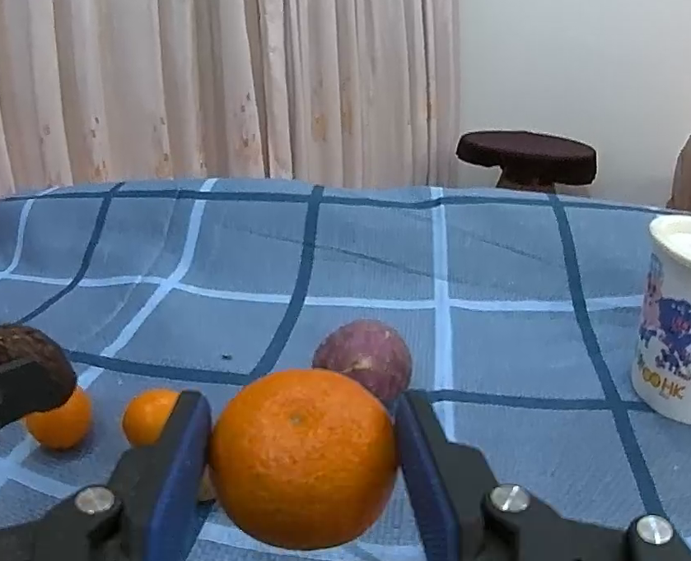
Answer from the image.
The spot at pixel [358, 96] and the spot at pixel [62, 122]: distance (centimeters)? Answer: approx. 122.0 cm
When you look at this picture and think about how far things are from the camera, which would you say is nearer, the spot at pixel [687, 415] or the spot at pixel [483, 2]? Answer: the spot at pixel [687, 415]
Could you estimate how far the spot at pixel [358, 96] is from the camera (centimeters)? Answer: approx. 193.0 cm
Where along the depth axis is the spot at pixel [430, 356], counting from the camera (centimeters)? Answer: approx. 30.1 cm
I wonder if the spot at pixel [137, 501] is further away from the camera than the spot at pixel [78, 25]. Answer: no
